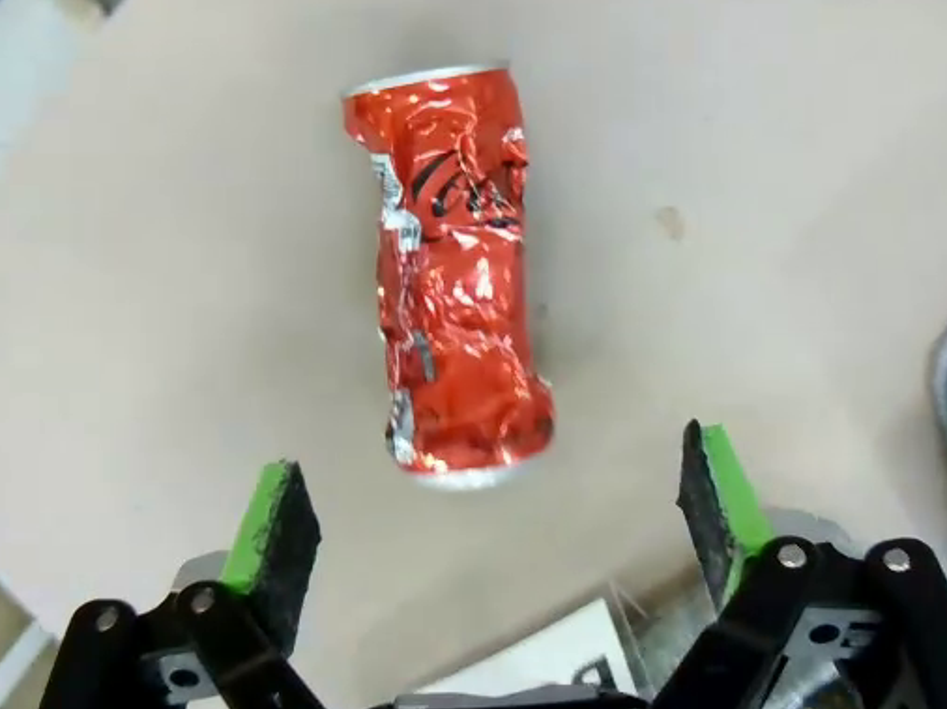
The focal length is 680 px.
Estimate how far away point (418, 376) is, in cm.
19.7
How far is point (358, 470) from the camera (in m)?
0.25
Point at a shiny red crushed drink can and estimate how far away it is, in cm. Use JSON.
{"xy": [440, 131], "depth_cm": 17.5}
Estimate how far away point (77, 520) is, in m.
0.27
